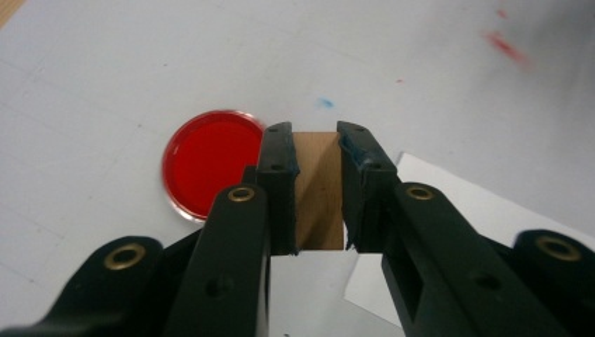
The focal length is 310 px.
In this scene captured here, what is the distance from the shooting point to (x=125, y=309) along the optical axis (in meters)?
0.046

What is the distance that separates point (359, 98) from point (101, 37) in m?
0.214

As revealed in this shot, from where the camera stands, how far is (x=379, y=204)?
0.078m

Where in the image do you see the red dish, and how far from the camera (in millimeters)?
(212,164), 201 millimeters

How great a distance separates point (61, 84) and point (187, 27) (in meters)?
0.107

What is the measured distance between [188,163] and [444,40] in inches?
8.56

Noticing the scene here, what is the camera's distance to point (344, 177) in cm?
9.1

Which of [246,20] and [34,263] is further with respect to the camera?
[246,20]

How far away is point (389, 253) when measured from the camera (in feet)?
0.257

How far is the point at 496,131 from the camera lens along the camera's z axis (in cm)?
21.9

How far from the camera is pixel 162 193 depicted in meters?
0.209

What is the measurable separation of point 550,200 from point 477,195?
4.9cm

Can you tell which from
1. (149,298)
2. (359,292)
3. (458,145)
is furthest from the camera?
(458,145)

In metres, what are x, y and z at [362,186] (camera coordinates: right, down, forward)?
(0.016, 0.004, 0.077)

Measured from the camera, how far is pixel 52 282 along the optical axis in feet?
0.632

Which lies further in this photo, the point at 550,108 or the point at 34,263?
the point at 550,108

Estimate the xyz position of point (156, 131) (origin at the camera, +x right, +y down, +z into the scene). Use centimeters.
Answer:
(-10.3, -2.8, 22.2)

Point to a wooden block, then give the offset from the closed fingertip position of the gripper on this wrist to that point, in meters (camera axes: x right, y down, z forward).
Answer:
(319, 190), offset (0.002, 0.011, -0.014)

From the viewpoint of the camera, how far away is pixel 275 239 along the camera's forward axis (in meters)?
0.081
